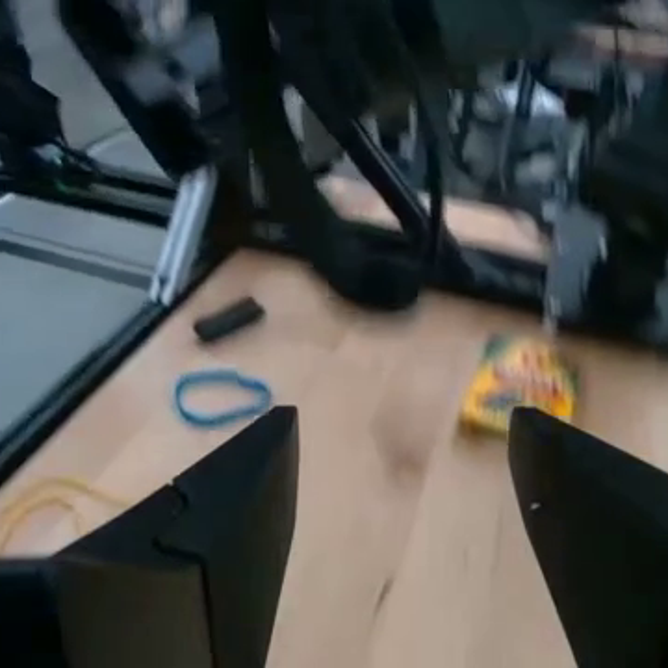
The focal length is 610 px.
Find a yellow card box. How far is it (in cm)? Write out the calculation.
Location: (526, 377)
Edge pixels: (473, 381), (576, 391)
Apparent size = √((576 - 473)² + (391 - 381)²) = 103 px
True size ≈ 7.5 cm
Distance = focal length × true size / apparent size = 610 × 7.5 / 103 = 44.4 cm
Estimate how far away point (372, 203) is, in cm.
65.7
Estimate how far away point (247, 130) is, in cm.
16.8
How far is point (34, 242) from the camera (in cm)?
204.7
